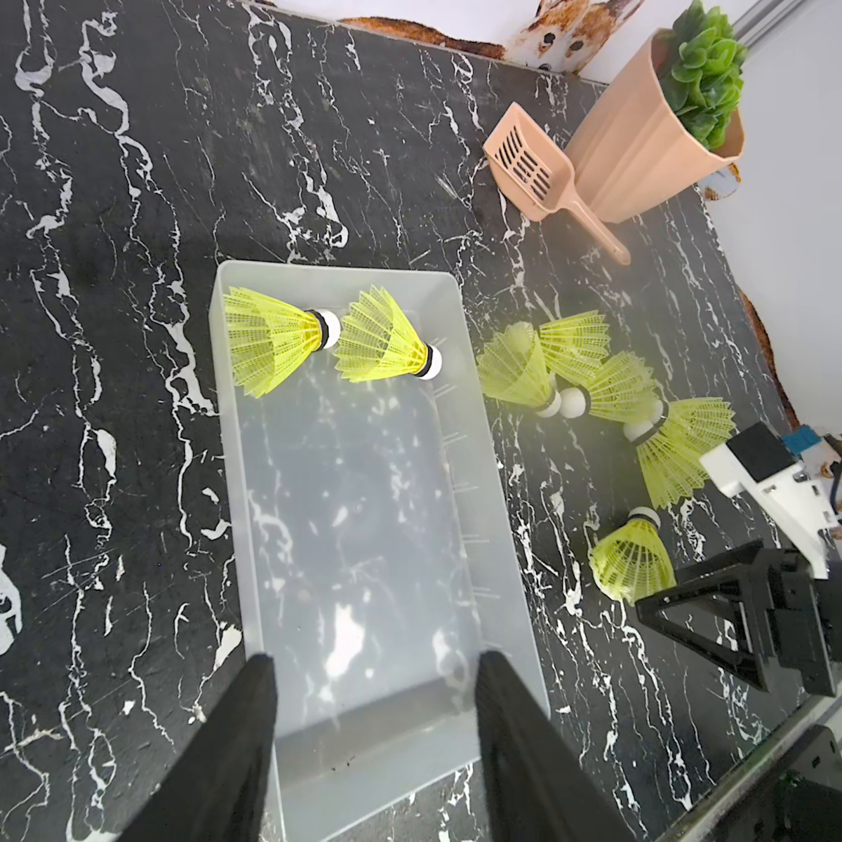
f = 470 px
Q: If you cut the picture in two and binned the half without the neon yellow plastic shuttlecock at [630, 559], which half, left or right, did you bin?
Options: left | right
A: left
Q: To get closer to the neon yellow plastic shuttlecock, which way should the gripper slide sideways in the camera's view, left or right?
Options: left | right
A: right
